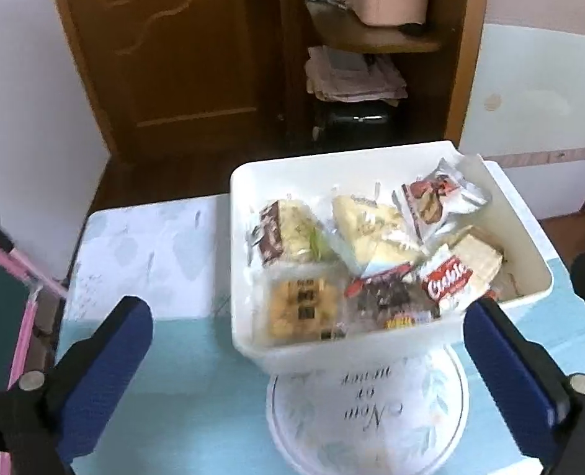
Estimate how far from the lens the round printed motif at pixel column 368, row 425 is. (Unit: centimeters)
33.4 cm

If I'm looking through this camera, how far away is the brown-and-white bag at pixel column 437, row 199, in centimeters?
43.8 cm

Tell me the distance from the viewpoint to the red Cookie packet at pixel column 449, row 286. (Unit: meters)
0.361 m

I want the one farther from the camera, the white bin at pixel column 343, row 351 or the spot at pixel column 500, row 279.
The spot at pixel column 500, row 279

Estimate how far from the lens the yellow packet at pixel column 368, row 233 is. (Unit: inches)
14.9 in

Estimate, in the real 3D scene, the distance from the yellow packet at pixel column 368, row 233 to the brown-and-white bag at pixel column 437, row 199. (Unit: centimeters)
12.2 cm

